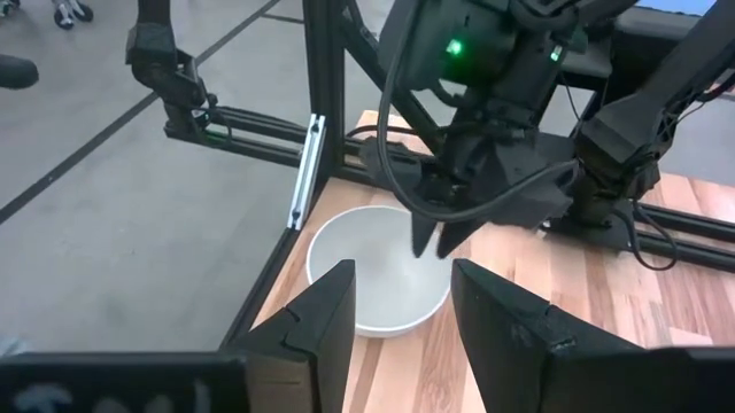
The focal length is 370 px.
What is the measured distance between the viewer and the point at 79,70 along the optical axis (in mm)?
2236

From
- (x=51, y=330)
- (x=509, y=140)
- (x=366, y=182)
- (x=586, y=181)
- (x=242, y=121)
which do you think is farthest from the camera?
(x=51, y=330)

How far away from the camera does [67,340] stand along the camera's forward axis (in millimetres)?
1199

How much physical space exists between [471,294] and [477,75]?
0.626ft

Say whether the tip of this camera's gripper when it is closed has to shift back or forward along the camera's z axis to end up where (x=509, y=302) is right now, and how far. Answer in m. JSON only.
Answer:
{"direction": "back", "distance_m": 0.034}

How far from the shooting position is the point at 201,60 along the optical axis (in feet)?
7.74

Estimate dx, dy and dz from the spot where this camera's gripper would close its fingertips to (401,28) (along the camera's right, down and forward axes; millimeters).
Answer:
(10, -132, 123)

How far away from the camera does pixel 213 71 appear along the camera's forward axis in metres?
2.28

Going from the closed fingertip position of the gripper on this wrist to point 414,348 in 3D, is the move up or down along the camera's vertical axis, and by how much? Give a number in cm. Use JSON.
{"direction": "down", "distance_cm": 13.0}

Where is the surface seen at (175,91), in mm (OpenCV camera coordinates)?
(-273, -166, 523)

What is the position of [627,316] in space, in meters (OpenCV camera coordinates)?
(0.302, 0.125, 0.432)

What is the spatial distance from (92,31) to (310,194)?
3009mm

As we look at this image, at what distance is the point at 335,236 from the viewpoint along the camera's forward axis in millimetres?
413

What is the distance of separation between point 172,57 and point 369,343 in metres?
0.44

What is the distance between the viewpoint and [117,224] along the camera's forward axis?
150.8 centimetres

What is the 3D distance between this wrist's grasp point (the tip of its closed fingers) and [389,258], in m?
0.35

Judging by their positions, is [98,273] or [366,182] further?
[98,273]

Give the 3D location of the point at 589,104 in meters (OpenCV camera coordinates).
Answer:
(0.399, -0.188, 0.670)

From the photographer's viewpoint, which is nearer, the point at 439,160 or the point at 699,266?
the point at 439,160

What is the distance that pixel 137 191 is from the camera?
1.63 metres

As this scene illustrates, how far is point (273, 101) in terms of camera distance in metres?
2.11

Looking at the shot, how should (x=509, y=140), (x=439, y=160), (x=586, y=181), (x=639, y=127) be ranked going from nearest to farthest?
(x=509, y=140), (x=439, y=160), (x=639, y=127), (x=586, y=181)

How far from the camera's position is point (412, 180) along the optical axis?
271 mm

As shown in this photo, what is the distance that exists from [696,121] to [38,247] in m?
3.21

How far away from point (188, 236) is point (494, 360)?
1591 mm

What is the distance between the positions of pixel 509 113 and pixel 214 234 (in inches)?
56.63
